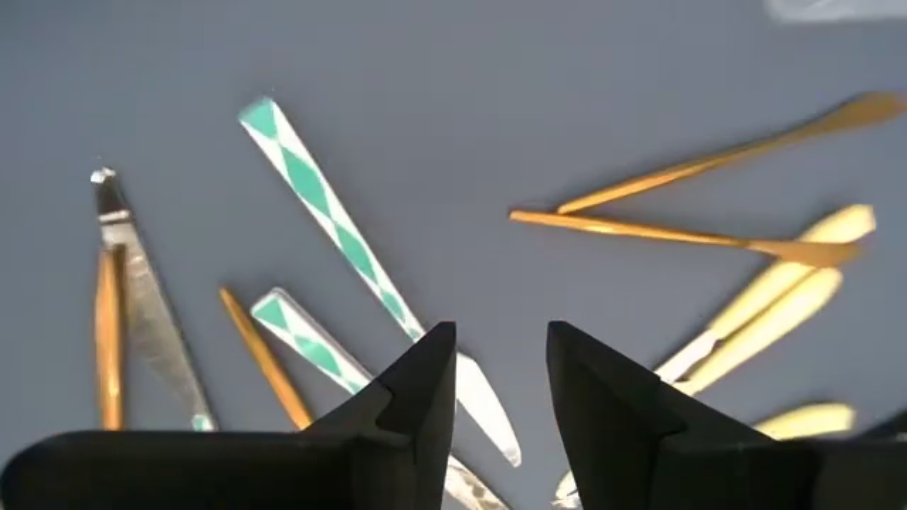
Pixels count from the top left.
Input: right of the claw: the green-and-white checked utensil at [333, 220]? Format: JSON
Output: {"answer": false}
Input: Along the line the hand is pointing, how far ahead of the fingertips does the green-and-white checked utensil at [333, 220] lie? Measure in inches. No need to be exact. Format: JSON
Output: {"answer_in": 4}
